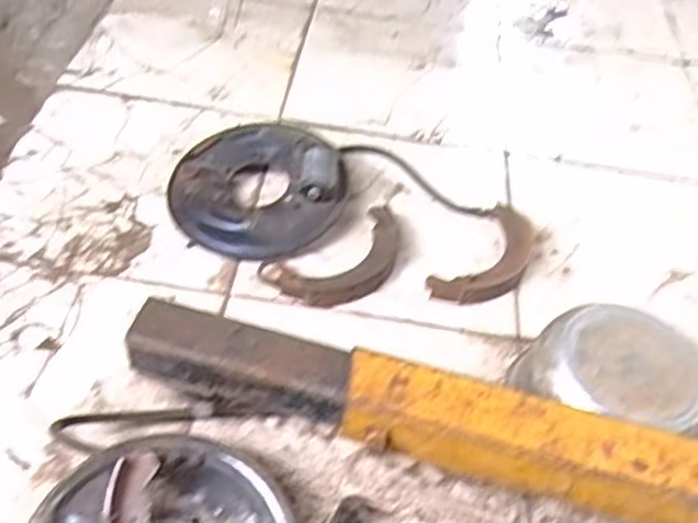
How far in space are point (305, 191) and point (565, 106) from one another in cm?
58.7

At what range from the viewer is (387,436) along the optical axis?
69.3cm

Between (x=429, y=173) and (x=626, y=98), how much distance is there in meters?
0.470

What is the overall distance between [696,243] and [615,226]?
0.130 meters

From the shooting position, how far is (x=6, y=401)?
2.680 ft

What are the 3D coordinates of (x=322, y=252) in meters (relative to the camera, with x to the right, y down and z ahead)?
(-0.039, -0.013, 1.010)

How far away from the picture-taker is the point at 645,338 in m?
0.817

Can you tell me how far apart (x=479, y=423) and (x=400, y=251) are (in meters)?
0.389

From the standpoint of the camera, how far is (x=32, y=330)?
2.905 ft

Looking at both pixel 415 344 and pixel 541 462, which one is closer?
pixel 541 462

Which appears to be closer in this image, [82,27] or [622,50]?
[82,27]

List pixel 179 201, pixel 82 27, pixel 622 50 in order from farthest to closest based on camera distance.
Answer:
pixel 622 50 > pixel 82 27 > pixel 179 201

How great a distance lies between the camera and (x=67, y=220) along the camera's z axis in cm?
101.7

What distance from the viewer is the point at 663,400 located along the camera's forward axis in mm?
771

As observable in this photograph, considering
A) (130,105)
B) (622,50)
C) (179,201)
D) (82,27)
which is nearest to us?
(179,201)

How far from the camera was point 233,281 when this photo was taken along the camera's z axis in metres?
0.973

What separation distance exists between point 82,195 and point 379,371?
593 millimetres

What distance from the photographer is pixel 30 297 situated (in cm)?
92.3

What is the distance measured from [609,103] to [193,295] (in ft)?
2.860

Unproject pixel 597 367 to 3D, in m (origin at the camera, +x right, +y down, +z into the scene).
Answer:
(0.279, 0.120, 0.790)

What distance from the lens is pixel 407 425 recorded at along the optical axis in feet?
2.226

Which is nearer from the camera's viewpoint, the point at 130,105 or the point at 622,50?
the point at 130,105

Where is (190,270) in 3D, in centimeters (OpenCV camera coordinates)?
(-22.2, 1.2, 97.5)
